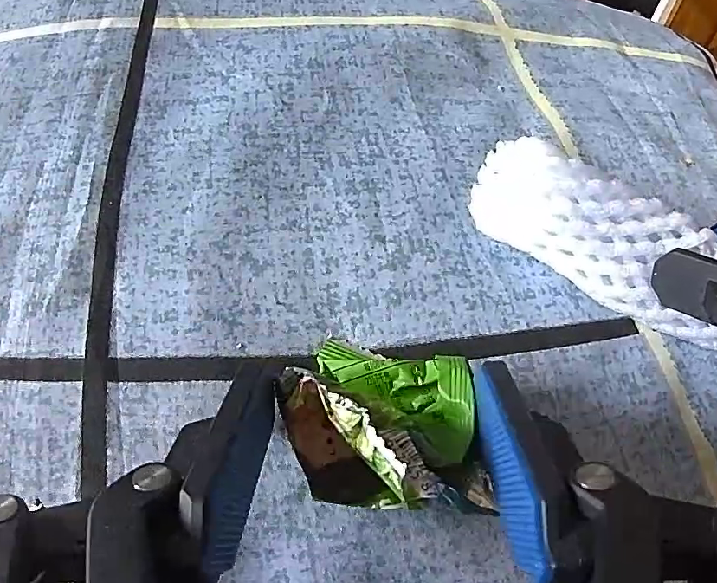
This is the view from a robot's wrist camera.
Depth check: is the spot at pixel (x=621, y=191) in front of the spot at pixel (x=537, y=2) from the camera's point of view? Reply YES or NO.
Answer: YES
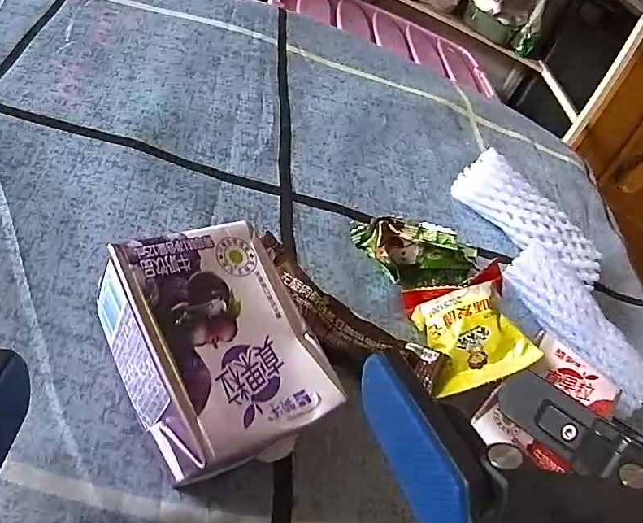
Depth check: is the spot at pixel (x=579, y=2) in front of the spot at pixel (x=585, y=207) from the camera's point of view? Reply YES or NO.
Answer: NO
